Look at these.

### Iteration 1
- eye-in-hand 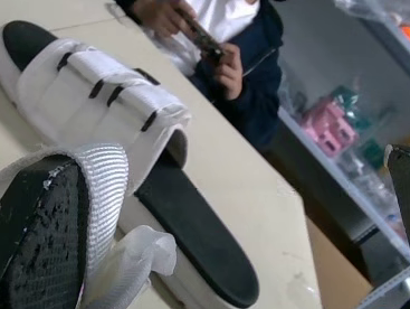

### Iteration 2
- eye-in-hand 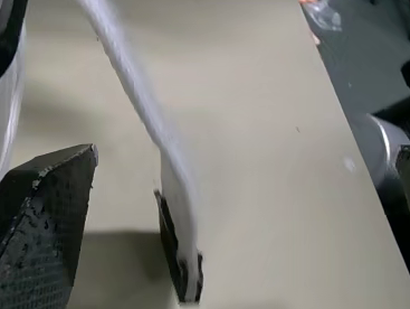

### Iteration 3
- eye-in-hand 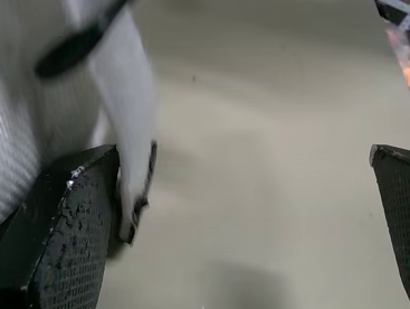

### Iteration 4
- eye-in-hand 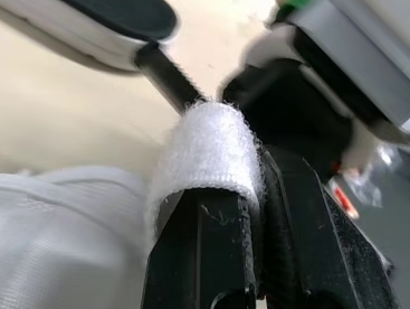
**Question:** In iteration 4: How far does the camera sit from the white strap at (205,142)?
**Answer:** 78mm.

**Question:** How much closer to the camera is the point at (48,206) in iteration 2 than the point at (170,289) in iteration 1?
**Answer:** 216mm.

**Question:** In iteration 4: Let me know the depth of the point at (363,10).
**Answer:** 114mm.

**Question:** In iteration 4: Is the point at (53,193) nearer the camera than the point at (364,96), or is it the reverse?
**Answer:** The point at (364,96).

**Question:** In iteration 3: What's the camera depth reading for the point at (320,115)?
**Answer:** 166mm.

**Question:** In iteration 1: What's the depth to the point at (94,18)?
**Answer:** 536mm.

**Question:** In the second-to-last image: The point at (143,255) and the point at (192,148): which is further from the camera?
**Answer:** The point at (192,148).

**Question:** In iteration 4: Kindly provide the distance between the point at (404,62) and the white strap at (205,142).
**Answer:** 67mm.

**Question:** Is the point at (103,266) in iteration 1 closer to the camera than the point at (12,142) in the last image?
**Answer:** Yes.

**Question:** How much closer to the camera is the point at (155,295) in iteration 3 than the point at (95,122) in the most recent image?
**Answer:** 134mm.

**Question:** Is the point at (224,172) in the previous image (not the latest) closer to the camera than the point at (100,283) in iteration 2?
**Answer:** No.

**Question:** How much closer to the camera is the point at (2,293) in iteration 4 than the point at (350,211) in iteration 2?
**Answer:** 40mm.

